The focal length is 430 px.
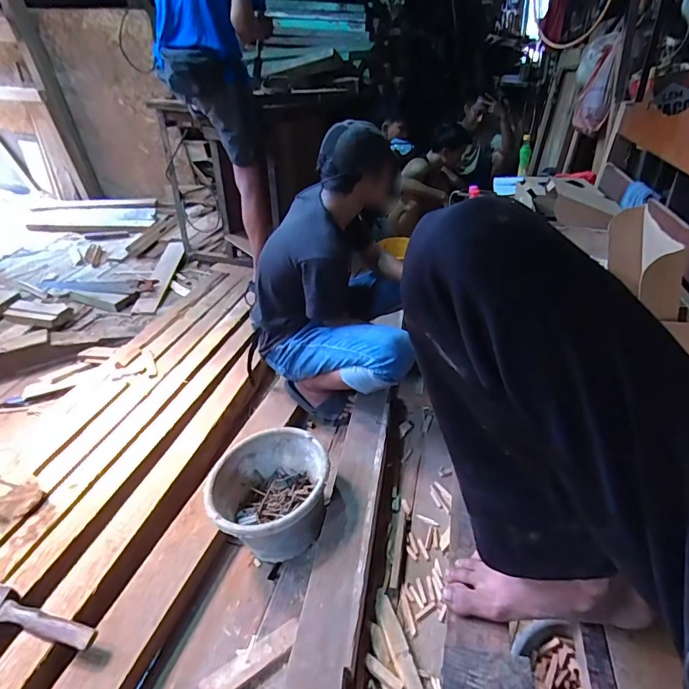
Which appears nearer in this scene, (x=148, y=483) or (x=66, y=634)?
(x=66, y=634)

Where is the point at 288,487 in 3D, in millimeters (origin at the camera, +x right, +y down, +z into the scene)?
(-132, 363, 1202)

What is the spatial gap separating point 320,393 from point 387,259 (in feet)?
1.651

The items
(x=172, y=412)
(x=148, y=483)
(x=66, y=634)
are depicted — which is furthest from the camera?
(x=172, y=412)

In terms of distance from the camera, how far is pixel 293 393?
1.496 meters

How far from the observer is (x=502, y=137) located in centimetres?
248.7

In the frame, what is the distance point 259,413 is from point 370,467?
417mm

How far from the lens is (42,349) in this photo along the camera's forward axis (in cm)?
176.9

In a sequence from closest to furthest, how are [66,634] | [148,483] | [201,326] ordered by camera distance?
[66,634] < [148,483] < [201,326]

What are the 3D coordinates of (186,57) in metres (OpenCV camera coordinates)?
(-0.540, -1.009, 1.496)

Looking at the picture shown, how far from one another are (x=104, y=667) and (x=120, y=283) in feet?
5.697

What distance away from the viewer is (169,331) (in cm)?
178.5

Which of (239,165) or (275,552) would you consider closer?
(275,552)

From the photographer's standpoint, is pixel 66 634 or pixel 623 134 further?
pixel 623 134

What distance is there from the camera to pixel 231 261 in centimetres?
247.0

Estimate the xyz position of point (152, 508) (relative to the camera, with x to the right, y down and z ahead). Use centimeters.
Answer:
(-46.0, 39.3, 120.0)

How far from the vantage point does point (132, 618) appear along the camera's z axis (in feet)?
3.315

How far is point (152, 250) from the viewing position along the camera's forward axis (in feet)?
8.595

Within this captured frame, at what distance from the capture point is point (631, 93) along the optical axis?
1.273 metres

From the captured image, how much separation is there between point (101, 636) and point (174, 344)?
3.110ft

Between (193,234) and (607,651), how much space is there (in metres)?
2.547

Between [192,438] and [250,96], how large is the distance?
1407 millimetres

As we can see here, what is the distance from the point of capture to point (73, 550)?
1.101 metres
